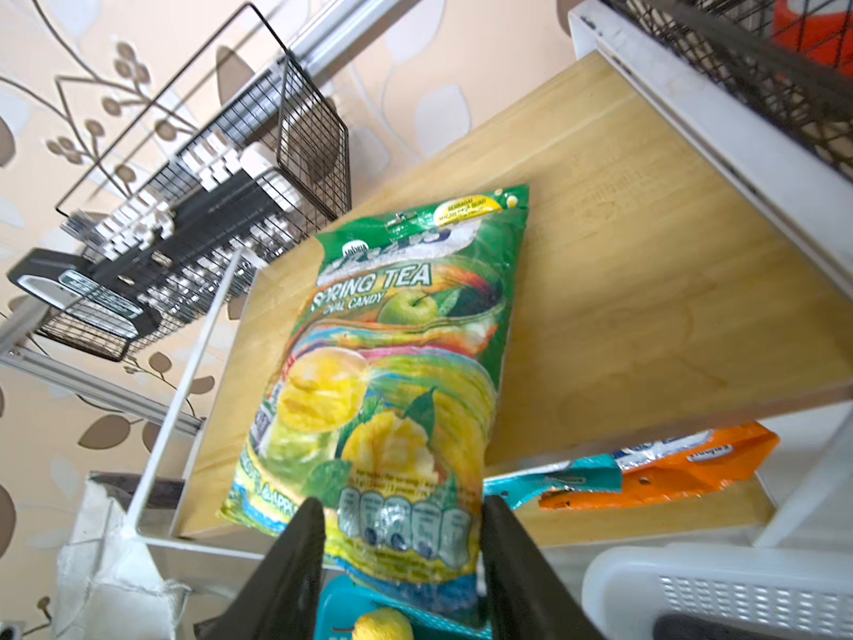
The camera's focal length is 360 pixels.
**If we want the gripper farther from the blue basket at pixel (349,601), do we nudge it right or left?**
right

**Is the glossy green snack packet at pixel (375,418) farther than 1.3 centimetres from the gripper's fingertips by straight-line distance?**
yes

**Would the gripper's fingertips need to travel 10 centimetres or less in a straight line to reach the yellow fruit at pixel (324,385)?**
yes

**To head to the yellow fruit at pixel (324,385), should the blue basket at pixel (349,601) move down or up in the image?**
up

